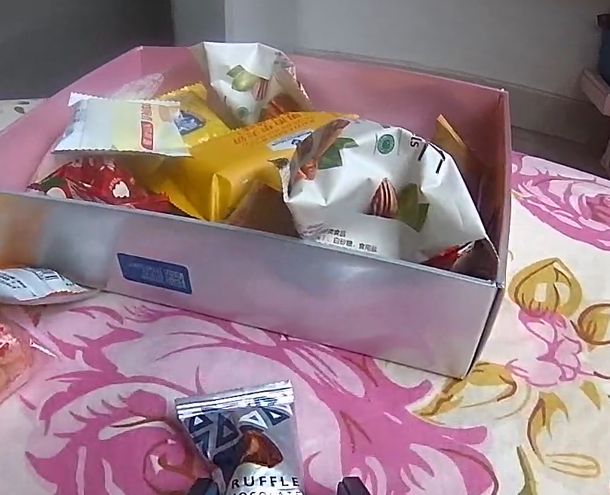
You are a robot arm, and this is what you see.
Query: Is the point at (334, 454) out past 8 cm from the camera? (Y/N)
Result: Y.
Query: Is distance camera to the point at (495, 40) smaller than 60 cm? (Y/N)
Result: N.
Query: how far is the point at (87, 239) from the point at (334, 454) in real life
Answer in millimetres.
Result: 128 mm.
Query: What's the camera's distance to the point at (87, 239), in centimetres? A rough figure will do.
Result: 21 cm.
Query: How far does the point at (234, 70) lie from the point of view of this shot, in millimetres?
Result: 317 mm.
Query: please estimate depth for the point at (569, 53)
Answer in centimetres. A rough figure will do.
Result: 106 cm.
